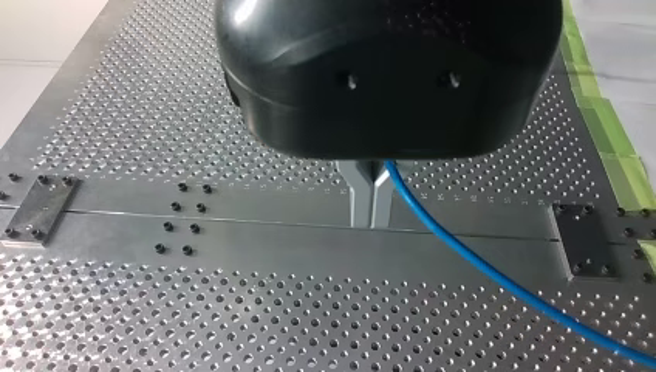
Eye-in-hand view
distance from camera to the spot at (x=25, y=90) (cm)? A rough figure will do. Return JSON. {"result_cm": 172}
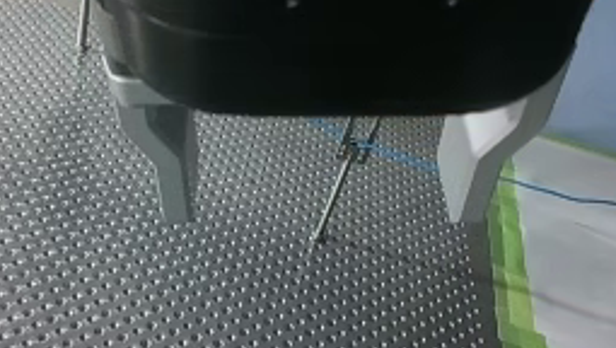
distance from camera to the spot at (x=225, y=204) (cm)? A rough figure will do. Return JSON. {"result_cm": 78}
